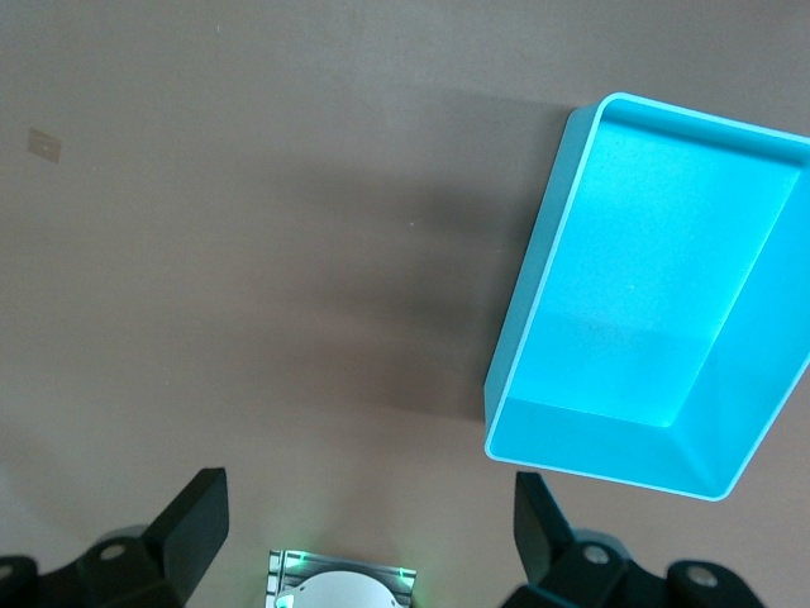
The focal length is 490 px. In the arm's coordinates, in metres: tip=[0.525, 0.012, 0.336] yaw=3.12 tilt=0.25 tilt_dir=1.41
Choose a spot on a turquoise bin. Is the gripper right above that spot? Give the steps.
Turquoise bin: at (653, 348)
Going straight down, the gripper lands at: (405, 245)
Error right in the image ≈ 0.261 m
Error up in the image ≈ -0.111 m
Image right, in the arm's axes = (cos(yaw), sin(yaw)) = (cos(3.12), sin(3.12)) = (-1.000, 0.022)
Image up, in the arm's axes = (-sin(yaw), cos(yaw)) = (-0.022, -1.000)
Move = error right · image right + error up · image up = 0.261 · (-1.000, 0.022) + (-0.111) · (-0.022, -1.000) = (-0.259, 0.117) m
Goal = tip + move = (0.525, 0.012) + (-0.259, 0.117) = (0.266, 0.129) m
Length of the move = √((-0.259)² + 0.117²) = 0.284 m
Lined up (within 0.02 m)? 0.284 ≥ 0.02, so no
